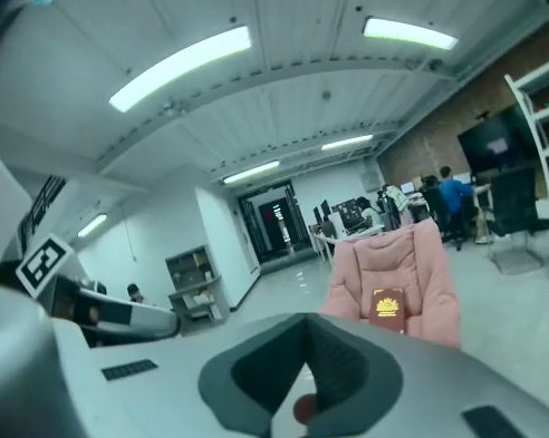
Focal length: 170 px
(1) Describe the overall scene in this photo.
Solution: A wide-angle view shows a large indoor workspace with a pale floor, a white ceiling and long bright lights. A pink armchair holding a dark red item with a gold emblem stands in front, with several people near desks and screens behind it. Parts of the gripper fill the bottom of the view.
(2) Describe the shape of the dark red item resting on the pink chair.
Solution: It is a flat, upright rectangle.
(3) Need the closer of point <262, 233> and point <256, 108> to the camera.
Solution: point <256, 108>
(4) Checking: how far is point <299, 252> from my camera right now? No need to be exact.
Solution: 15 ft
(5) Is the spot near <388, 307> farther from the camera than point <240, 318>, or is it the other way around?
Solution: point <240, 318>
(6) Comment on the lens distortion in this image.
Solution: Strong fisheye-like curving
